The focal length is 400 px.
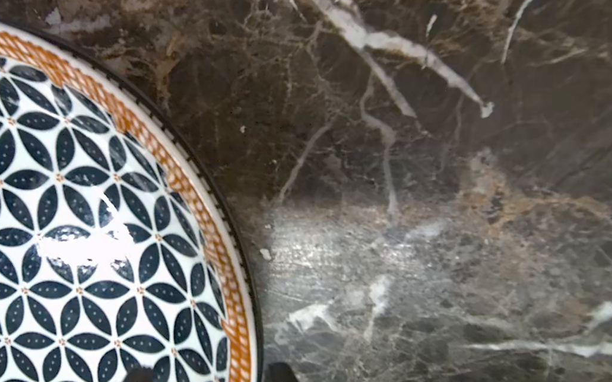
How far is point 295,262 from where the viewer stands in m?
0.169

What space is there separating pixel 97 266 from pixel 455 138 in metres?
0.143

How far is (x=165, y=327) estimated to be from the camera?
156mm

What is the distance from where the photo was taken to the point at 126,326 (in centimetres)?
15.8

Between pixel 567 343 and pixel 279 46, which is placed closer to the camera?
pixel 279 46

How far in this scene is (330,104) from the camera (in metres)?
0.152

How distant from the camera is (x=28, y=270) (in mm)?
148

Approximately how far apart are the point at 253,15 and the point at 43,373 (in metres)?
0.169

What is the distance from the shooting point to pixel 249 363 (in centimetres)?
12.7

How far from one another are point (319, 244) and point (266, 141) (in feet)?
0.145

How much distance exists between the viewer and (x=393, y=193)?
0.163 metres

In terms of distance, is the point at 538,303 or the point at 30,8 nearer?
the point at 30,8

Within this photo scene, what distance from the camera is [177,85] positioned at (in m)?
0.148

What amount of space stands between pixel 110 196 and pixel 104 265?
29mm

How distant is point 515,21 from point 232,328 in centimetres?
13.2

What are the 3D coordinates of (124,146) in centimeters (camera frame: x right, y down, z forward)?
(-6.0, -1.4, 12.3)

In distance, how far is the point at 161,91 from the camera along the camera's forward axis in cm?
14.8

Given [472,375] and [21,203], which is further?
[472,375]

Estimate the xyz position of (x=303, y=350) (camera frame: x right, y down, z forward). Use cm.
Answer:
(-0.3, 6.3, 18.0)

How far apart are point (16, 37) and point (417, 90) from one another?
0.430 feet

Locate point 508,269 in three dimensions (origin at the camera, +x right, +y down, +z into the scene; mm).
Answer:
(71, 26, 172)
